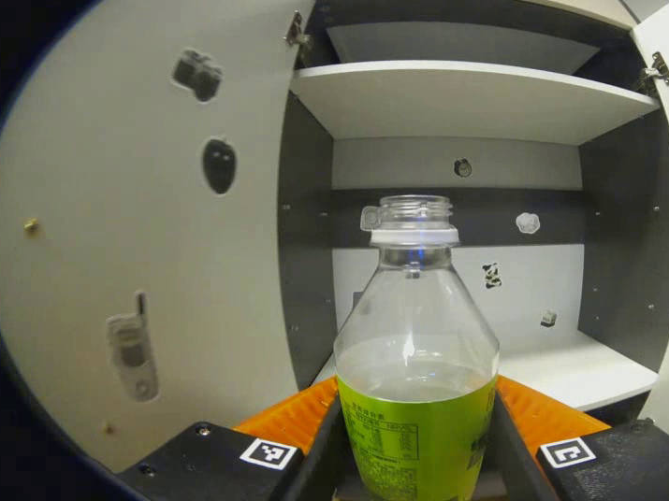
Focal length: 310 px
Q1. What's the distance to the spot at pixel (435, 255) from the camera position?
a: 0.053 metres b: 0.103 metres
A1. b: 0.103 metres

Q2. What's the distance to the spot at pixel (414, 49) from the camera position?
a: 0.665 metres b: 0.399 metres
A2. b: 0.399 metres

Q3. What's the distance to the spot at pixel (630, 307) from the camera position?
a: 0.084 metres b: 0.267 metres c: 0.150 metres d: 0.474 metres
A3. b: 0.267 metres

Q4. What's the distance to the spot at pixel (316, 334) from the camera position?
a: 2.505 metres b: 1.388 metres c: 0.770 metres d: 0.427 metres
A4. d: 0.427 metres

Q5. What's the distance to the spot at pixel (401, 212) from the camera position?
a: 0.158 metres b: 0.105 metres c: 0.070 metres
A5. b: 0.105 metres

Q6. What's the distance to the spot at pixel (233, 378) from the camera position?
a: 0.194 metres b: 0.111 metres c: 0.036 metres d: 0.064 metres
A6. a: 0.194 metres

